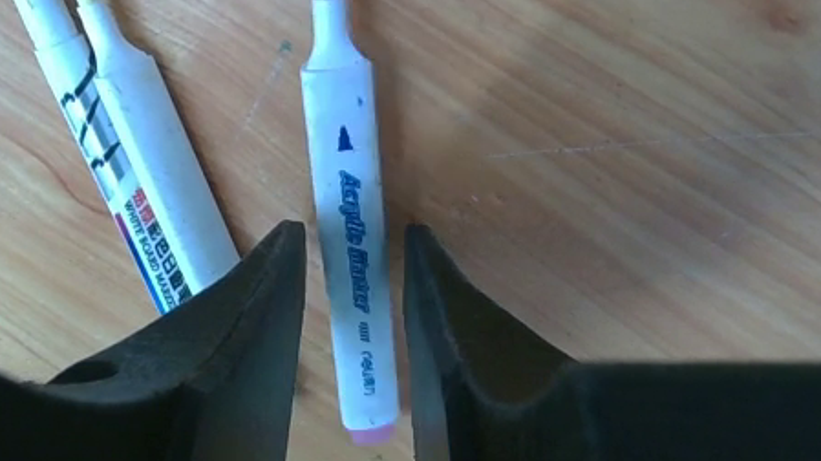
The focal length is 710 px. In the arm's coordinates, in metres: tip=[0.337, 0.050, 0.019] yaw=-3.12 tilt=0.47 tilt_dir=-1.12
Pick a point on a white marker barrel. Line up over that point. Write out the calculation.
White marker barrel: pixel (350, 189)
Where the gripper would land: (353, 242)
Offset right in the picture ≈ 0.001 m
Offset up in the picture ≈ 0.016 m
Picture right, in the arm's axes = (cos(yaw), sin(yaw)) = (cos(-3.12), sin(-3.12)) = (-1.000, -0.022)
Picture up, in the arm's axes = (-sin(yaw), cos(yaw)) = (0.022, -1.000)
Move = offset right × picture right + offset up × picture up = 0.001 × (-1.000, -0.022) + 0.016 × (0.022, -1.000) = (-0.001, -0.016) m
New position = tip + move = (0.337, 0.050) + (-0.001, -0.016) = (0.336, 0.034) m
Distance to move = √((-0.001)² + (-0.016)²) = 0.016 m
Lined up before moving (within 0.02 m)? 0.016 < 0.02, so yes
